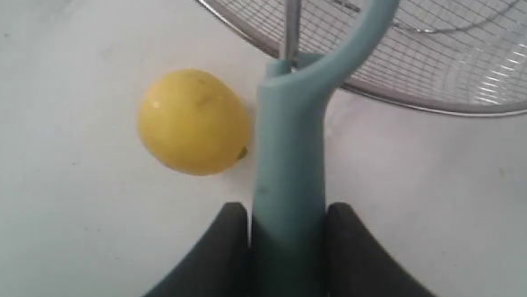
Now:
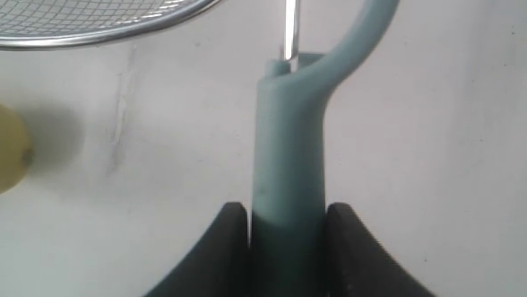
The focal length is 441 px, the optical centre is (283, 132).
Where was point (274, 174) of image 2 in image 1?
moved
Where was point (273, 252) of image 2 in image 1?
moved
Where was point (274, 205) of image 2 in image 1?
moved
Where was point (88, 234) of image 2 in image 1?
hidden
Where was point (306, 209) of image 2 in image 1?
moved
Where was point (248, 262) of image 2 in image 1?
on the gripper
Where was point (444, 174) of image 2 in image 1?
out of view
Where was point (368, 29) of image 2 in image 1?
moved
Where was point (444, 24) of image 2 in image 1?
out of view
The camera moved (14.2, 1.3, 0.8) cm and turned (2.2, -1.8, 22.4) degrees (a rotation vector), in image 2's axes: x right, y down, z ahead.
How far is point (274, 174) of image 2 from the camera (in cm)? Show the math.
In image 1: it moved, so can't triangulate
Depth by eye ≈ 10.6 cm
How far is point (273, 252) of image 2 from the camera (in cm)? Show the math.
In image 1: it moved, so can't triangulate
Depth by eye ≈ 10.3 cm
